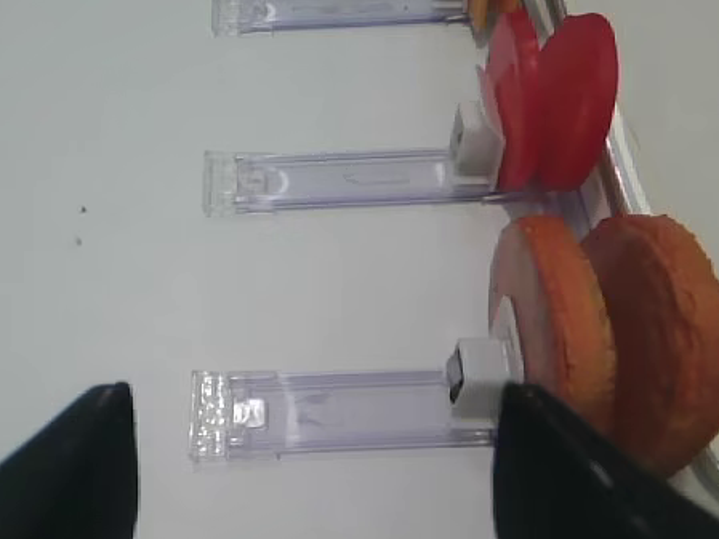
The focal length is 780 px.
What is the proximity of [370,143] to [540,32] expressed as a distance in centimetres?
11.9

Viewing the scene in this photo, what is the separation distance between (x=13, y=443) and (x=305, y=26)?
0.285 metres

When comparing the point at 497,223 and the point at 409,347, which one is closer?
the point at 409,347

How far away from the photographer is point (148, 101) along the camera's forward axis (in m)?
0.431

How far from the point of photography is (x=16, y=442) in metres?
0.323

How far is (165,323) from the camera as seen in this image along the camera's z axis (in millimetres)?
355

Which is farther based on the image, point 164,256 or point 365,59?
point 365,59

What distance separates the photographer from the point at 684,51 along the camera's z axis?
0.459 m

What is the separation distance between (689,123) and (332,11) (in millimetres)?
212

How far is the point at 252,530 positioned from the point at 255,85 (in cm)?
24.5

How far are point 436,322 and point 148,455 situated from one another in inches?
5.40

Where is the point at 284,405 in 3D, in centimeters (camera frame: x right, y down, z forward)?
(-3.2, 5.8, 33.5)

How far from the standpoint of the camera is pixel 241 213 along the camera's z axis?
389 mm

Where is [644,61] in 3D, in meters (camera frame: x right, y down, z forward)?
(0.161, -0.118, 0.454)

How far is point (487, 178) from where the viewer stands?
393 millimetres

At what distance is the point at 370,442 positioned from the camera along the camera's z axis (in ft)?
1.074

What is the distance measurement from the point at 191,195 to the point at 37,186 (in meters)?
0.081

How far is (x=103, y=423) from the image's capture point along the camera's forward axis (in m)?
0.101

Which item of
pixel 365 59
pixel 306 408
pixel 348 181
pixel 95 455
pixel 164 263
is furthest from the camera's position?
pixel 365 59

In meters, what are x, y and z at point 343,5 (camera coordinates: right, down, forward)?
(-0.010, -0.163, 0.479)

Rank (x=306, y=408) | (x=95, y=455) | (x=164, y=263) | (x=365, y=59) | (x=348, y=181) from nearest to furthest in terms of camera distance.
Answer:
(x=95, y=455) → (x=306, y=408) → (x=164, y=263) → (x=348, y=181) → (x=365, y=59)

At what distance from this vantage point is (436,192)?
0.398m
